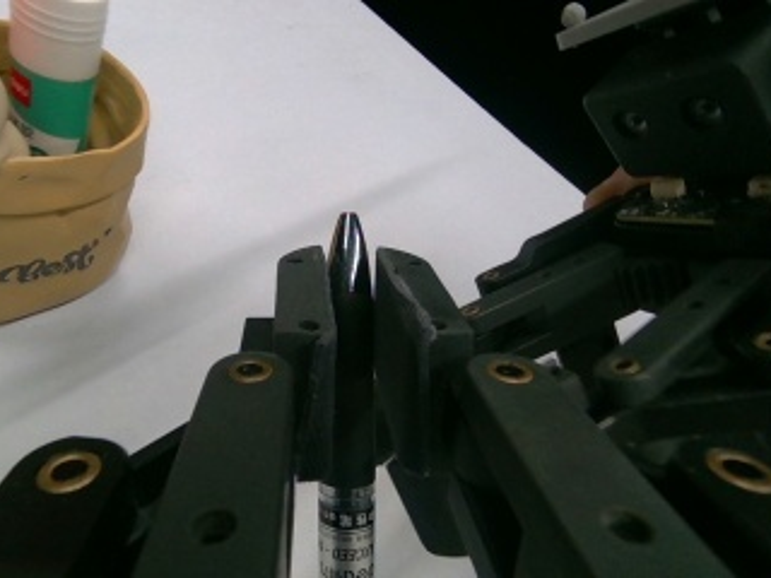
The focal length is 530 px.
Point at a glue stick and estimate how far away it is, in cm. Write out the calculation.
Location: (56, 34)
Endpoints: (10, 78), (95, 78)
Apparent size = 95 - 10 = 85 px
True size ≈ 2.5 cm
Distance from the camera = focal length × true size / apparent size = 530 × 2.5 / 85 = 15.6 cm
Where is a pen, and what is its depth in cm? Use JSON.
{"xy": [345, 485], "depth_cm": 9.3}
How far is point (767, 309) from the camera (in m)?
0.104
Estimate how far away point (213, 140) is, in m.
0.297
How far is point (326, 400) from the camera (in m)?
0.077
